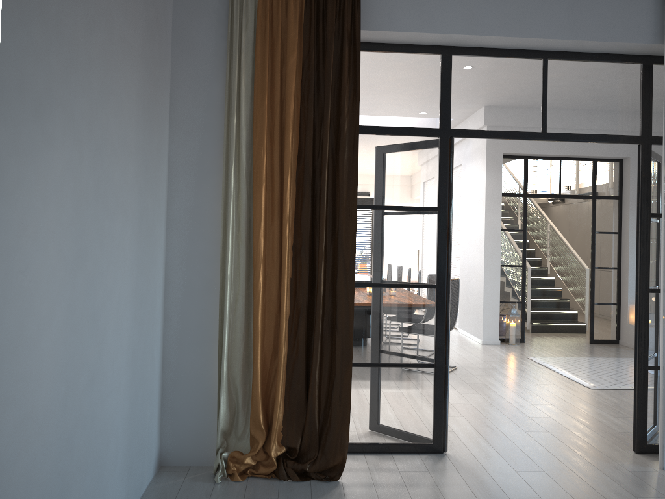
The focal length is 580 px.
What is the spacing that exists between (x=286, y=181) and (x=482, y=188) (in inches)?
212

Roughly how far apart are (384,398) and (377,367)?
21cm

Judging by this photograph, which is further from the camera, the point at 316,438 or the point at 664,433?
the point at 664,433

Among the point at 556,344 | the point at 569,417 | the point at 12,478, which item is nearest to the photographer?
the point at 12,478

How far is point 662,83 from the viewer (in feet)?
12.9

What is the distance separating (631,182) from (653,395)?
16.9ft

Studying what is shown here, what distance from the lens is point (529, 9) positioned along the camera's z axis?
3661 mm

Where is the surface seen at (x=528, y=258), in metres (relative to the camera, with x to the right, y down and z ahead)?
(3.78, 0.47, 11.12)

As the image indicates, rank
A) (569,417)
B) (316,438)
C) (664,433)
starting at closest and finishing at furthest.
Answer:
1. (316,438)
2. (664,433)
3. (569,417)

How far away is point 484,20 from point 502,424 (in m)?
2.96

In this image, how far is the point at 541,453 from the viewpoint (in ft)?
12.6

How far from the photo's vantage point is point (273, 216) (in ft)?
11.4

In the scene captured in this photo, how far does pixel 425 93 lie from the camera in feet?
12.6

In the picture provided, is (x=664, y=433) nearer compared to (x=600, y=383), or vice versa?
(x=664, y=433)

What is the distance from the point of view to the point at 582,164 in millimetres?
8403

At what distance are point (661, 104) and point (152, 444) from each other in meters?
3.94

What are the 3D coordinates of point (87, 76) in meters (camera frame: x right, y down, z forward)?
(-0.91, -0.59, 2.15)

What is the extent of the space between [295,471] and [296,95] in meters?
2.23

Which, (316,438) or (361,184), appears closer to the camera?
(316,438)

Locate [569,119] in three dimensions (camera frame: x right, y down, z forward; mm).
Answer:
(1606, -775, 3896)

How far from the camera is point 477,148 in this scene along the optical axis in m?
8.52

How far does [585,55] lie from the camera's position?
3898 mm

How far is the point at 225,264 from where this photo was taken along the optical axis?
11.4 ft
